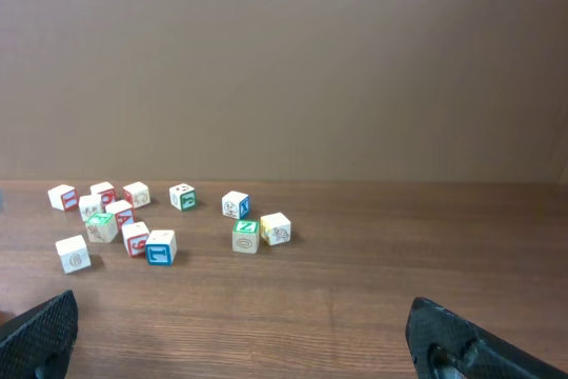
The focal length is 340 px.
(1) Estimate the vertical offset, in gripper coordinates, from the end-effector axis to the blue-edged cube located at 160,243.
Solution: down: 15.9 centimetres
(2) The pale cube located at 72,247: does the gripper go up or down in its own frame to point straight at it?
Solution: down
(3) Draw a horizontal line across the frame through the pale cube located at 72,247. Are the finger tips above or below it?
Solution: below
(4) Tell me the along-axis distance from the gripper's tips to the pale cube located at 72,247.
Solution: ~26.3 centimetres
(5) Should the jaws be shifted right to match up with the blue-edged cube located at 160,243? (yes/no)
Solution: no
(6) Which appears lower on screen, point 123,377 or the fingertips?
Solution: point 123,377
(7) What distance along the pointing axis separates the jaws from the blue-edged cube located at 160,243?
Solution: ~27.2 centimetres
